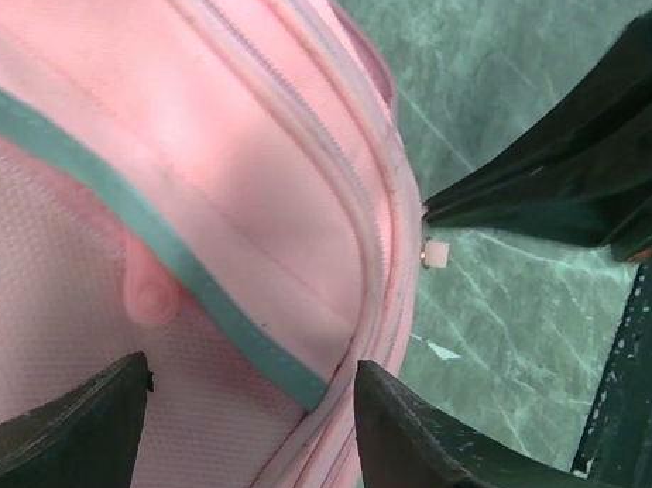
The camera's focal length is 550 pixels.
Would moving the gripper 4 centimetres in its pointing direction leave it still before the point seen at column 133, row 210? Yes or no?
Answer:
no
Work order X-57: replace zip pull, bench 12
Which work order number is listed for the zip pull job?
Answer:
The work order number is X-57.
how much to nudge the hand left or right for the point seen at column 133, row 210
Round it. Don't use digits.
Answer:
three centimetres to the left
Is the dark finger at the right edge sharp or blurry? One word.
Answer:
Blurry
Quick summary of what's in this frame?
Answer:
A pink fabric item with zips and a grey-green strip fills much of the view, with dark gripper fingers around it and a green marbled surface behind.
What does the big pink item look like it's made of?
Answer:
Woven fabric
